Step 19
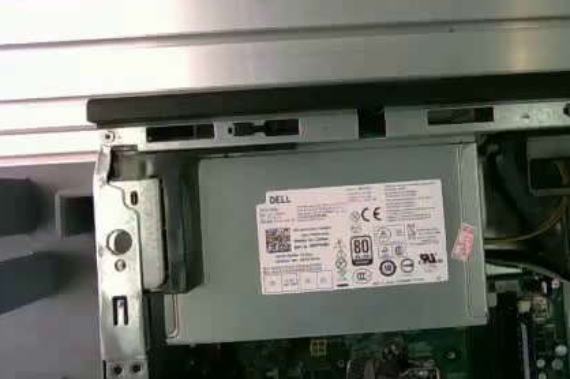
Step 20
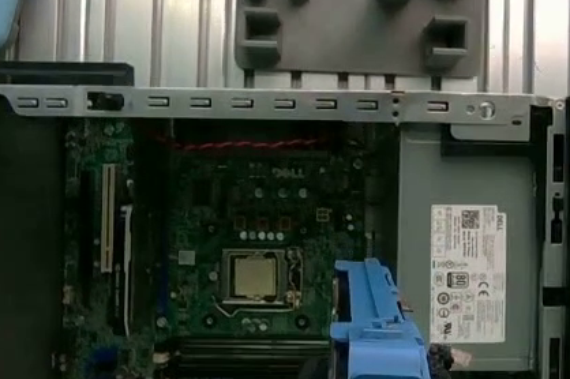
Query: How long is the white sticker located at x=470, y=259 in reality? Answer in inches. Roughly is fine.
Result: Roughly 3 inches.
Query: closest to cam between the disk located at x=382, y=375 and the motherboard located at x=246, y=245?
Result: The closer one is the disk.
